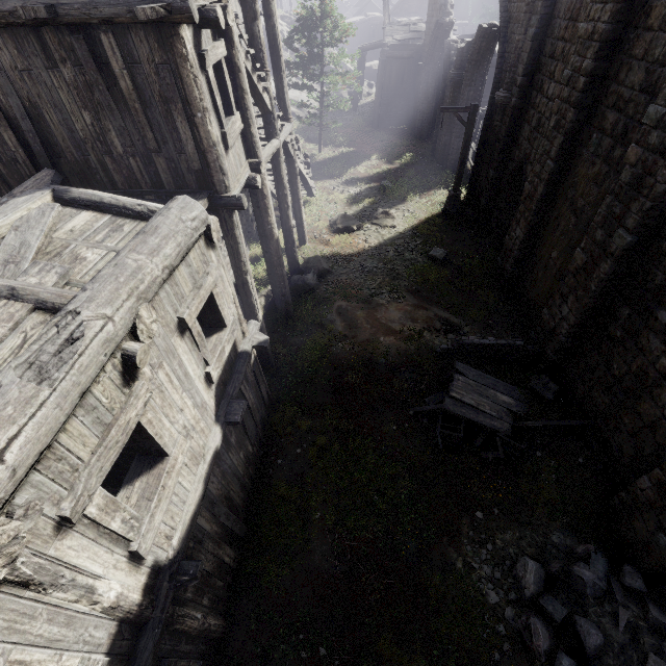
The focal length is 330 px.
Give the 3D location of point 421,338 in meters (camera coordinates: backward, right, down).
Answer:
(-10.89, 2.91, 0.19)

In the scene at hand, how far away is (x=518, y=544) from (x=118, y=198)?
32.0 ft

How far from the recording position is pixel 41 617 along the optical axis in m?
2.57

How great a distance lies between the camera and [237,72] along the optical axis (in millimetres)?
7160

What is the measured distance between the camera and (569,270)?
8727 mm

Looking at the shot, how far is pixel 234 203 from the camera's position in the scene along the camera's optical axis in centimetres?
682

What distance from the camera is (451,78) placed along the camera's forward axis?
19172 millimetres

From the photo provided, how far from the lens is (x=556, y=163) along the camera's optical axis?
9.78 m

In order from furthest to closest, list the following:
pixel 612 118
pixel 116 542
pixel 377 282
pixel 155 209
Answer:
pixel 377 282 > pixel 612 118 > pixel 155 209 > pixel 116 542

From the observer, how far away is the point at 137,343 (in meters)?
3.46

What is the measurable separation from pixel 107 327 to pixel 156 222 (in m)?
1.77

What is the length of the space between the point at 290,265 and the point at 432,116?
20476mm

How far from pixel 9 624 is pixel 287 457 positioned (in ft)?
18.9

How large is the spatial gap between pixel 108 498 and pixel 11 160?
7.40 m

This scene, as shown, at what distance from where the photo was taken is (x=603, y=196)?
8.16 metres

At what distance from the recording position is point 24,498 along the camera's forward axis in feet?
7.86

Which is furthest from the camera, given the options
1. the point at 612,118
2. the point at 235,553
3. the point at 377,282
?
the point at 377,282

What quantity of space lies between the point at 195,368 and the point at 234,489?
2.80m

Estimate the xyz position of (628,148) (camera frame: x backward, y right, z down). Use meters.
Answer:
(-7.45, 6.60, -4.13)

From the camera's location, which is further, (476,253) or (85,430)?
(476,253)

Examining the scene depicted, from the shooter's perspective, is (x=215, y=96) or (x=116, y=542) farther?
(x=215, y=96)

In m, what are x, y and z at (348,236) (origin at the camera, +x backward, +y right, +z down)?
(-15.39, 0.70, -4.45)

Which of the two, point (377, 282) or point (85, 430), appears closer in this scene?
point (85, 430)
